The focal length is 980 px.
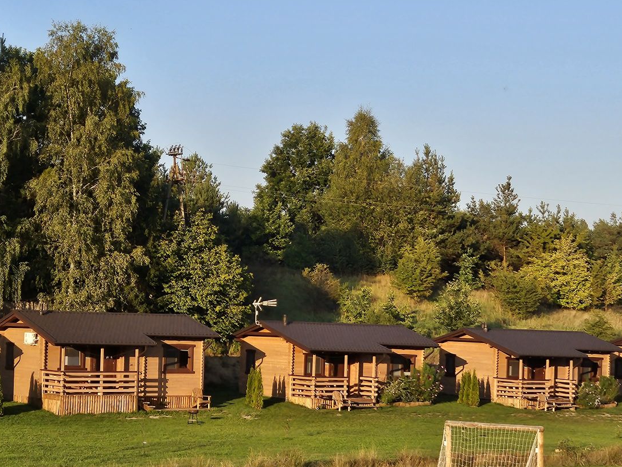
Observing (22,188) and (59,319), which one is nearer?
(59,319)

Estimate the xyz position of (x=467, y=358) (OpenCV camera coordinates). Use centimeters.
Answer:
(762, 608, 4768)

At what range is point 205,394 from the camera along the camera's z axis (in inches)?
1734

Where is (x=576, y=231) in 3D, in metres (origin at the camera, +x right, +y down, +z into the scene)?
(20.54, -0.14, 76.08)

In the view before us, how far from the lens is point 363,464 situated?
23.9m

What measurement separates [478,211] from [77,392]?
158 feet

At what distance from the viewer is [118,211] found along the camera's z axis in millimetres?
50068

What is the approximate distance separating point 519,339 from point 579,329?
2097 cm

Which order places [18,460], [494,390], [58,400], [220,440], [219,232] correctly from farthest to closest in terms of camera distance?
[219,232] → [494,390] → [58,400] → [220,440] → [18,460]

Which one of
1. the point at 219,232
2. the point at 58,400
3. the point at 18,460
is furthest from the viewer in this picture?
the point at 219,232

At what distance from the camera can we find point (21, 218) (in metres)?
50.9

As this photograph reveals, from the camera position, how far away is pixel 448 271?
76183 mm

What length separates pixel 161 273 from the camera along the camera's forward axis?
179 ft

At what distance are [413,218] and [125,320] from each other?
37.7 m

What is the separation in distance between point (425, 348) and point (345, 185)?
112 feet

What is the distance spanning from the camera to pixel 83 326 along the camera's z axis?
40.5m

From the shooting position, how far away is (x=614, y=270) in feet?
242

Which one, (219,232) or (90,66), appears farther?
(219,232)

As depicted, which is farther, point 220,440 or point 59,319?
point 59,319

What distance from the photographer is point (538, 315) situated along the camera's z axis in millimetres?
70112

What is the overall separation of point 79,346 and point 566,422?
64.5ft

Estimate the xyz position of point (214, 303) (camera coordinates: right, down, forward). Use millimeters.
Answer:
(-5301, 3872, 53826)

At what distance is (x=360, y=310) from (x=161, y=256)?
12559 mm
